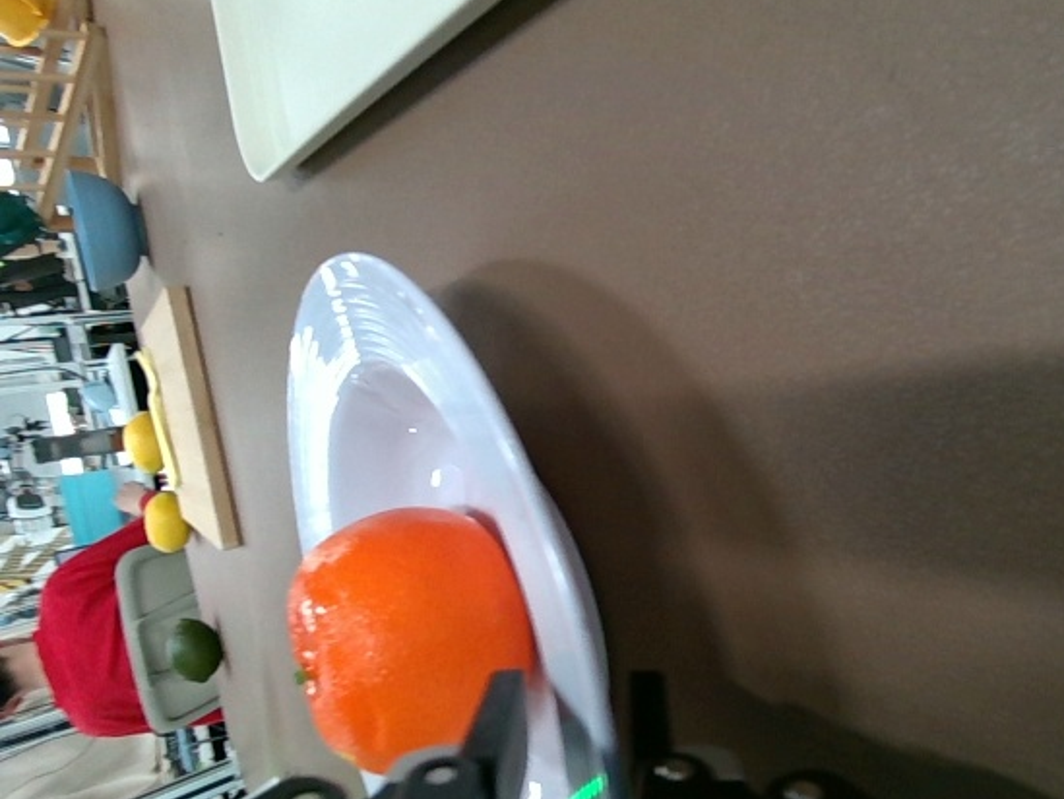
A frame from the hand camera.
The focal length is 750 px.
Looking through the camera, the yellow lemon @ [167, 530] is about 98.2 cm away.
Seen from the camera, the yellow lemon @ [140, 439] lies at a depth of 95.0 cm.
